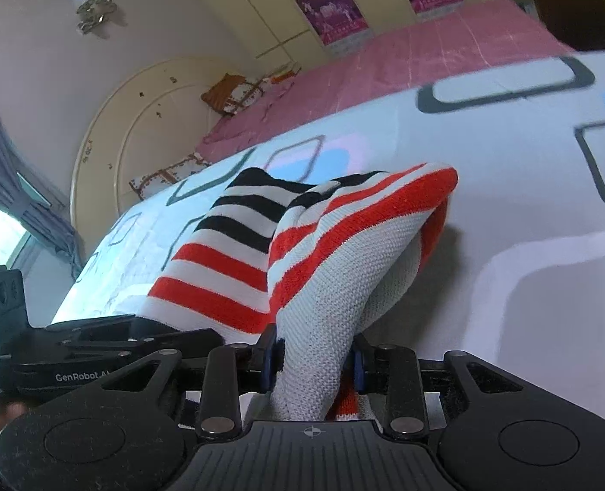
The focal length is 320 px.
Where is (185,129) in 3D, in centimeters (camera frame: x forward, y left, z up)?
(167.2, 66.7, 66.0)

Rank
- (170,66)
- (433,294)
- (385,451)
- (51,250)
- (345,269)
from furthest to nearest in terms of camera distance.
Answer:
(170,66) > (51,250) > (433,294) > (345,269) > (385,451)

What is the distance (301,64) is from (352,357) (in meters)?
2.666

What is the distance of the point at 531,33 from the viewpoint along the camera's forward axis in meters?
0.748

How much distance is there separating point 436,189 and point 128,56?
1968 millimetres

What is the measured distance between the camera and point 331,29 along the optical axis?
2021mm

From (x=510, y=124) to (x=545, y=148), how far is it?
5.4 centimetres

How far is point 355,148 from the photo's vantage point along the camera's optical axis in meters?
0.374

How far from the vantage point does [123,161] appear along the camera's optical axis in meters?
1.336

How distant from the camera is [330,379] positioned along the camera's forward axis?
98 millimetres

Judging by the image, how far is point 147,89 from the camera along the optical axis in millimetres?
1483

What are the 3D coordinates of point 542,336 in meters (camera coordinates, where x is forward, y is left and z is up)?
(0.134, -0.130, -0.049)

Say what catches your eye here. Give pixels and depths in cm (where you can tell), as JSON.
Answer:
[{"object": "blanket", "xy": [528, 215], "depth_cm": 18.6}, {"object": "garment", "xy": [313, 266]}]

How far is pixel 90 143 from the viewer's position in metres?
1.200

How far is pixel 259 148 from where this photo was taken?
553 mm

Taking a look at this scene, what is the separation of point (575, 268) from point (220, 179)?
0.534 metres

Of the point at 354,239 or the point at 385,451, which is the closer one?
the point at 385,451

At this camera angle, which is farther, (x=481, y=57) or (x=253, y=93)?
(x=253, y=93)
